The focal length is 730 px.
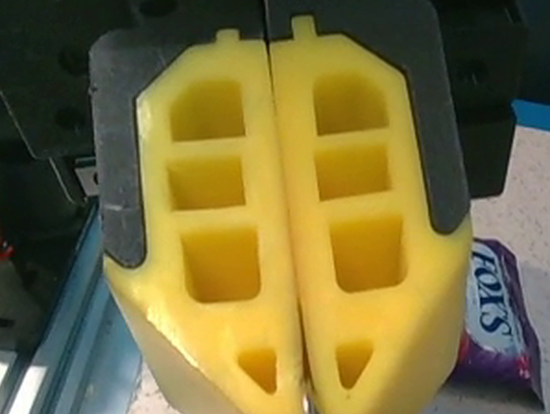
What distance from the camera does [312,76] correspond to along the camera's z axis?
0.366 feet

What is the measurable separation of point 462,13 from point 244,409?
0.093 meters

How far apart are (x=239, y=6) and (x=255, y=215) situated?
0.132 feet

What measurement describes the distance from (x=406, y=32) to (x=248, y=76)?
0.084ft

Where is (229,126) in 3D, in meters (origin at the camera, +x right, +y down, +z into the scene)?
(-0.007, -0.012, 0.117)

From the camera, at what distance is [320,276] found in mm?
99

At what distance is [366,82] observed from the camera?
111mm

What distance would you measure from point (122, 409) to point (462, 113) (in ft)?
0.904

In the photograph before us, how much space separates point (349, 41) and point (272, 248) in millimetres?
36

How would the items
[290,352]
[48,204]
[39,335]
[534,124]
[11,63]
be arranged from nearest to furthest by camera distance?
1. [290,352]
2. [11,63]
3. [39,335]
4. [48,204]
5. [534,124]

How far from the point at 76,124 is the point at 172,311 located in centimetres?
6.4

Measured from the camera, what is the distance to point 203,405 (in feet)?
0.326

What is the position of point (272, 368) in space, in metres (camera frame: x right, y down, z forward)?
(0.000, 0.022, 0.096)

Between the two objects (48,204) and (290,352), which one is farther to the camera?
(48,204)

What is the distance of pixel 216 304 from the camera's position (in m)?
0.099

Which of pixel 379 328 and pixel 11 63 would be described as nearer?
pixel 379 328

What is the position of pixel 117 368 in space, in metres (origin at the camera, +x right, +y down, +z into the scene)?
(-0.084, 0.087, 0.394)

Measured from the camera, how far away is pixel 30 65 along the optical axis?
0.138 m

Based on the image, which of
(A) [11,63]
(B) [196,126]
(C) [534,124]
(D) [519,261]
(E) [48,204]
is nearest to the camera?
(B) [196,126]

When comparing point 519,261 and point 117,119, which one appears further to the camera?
point 519,261

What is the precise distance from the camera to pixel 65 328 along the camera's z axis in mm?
407

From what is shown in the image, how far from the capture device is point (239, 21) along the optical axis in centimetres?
12.2

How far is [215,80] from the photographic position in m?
0.114
